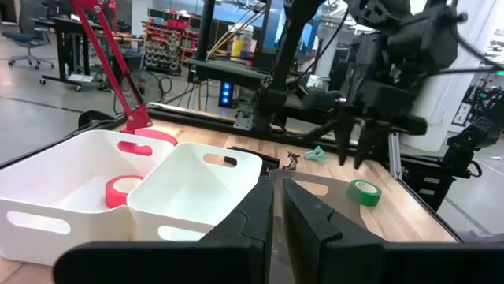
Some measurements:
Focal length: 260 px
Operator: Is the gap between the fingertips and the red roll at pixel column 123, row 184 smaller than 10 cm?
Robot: nope
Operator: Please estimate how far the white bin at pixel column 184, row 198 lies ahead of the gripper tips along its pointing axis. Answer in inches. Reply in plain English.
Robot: Along where the gripper points, the separation between its tips and the white bin at pixel column 184, row 198 is 10 in.
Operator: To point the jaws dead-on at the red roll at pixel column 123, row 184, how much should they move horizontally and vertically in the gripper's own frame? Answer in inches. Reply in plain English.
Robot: In the gripper's own frame, pointing the fingers straight at the red roll at pixel column 123, row 184 calls for a shift of 8 in to the left and 5 in down.
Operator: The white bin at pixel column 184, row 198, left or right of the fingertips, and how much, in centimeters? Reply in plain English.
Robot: The lateral offset of the white bin at pixel column 184, row 198 from the gripper fingertips is 12 cm to the left.
